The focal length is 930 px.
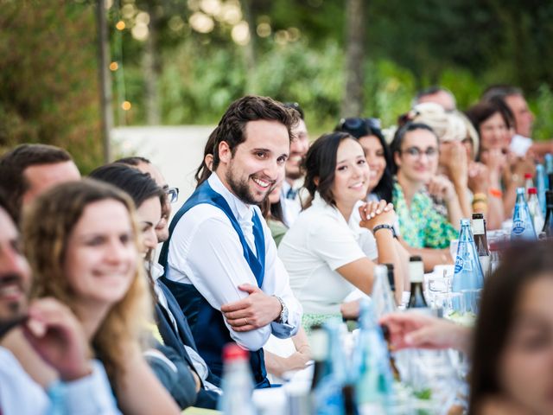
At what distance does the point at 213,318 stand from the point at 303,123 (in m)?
2.71

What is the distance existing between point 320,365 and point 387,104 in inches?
593

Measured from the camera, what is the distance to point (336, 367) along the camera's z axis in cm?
206

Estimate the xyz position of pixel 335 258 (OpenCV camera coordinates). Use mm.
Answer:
(294, 255, 4637)

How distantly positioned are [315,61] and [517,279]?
19736 millimetres

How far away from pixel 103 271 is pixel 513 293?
93cm

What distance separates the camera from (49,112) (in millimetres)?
8453

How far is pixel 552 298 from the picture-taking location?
1708 mm

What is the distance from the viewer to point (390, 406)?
2002 mm

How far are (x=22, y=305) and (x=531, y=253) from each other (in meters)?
1.11

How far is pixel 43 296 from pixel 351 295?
2.78 m

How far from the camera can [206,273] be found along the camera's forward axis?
12.3 ft

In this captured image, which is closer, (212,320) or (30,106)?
(212,320)

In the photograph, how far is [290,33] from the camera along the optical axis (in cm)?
2644

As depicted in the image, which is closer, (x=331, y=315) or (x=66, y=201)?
(x=66, y=201)

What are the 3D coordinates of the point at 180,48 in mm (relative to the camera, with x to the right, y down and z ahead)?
(-2418, -3979, 23422)

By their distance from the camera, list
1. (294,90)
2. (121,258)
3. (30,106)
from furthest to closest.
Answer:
(294,90) → (30,106) → (121,258)

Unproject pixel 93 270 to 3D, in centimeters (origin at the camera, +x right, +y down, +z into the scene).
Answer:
(-42, 14, 212)

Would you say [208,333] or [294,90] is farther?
[294,90]

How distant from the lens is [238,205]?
158 inches

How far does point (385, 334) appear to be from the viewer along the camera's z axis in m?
2.51

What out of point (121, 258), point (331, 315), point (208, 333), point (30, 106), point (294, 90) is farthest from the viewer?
point (294, 90)

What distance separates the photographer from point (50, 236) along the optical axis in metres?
2.13
